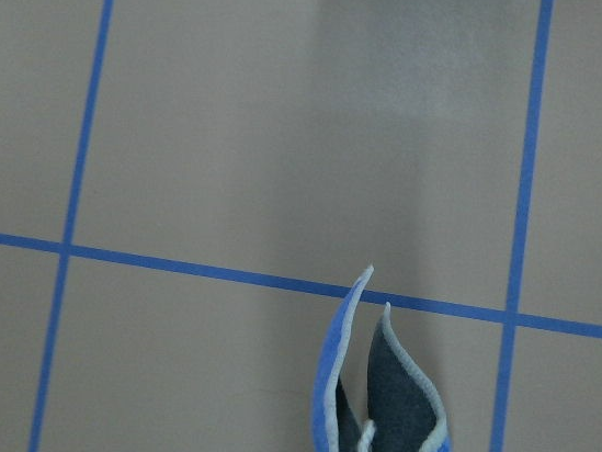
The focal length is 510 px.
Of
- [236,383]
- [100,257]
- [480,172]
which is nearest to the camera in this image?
[480,172]

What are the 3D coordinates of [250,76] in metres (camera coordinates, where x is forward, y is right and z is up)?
(0.458, -0.046, 0.136)

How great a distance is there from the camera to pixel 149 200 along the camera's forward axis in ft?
1.540

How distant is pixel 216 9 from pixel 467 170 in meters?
0.271

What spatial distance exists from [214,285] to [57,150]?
0.666ft

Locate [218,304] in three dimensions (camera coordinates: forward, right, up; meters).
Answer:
(0.452, -0.072, -0.069)

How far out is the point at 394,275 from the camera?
0.425 m

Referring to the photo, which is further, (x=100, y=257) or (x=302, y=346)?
(x=100, y=257)

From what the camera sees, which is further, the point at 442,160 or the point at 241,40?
the point at 241,40

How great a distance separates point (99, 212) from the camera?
478mm

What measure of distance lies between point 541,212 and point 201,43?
1.096ft

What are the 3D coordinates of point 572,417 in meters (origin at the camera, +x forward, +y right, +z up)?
(0.392, 0.212, -0.149)

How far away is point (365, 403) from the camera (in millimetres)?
423

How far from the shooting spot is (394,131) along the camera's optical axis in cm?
43.2

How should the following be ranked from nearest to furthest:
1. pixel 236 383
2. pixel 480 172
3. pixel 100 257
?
pixel 480 172
pixel 236 383
pixel 100 257

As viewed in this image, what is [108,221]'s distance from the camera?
1.561 feet

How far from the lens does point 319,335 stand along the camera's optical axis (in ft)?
1.423

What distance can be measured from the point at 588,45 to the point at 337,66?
0.208 m

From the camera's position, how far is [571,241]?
40.1 cm

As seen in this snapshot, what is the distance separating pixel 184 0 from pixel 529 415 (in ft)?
1.537

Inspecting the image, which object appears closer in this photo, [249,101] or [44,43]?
[249,101]

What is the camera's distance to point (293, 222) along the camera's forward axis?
0.444m

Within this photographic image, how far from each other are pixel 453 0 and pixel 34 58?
40.0 centimetres
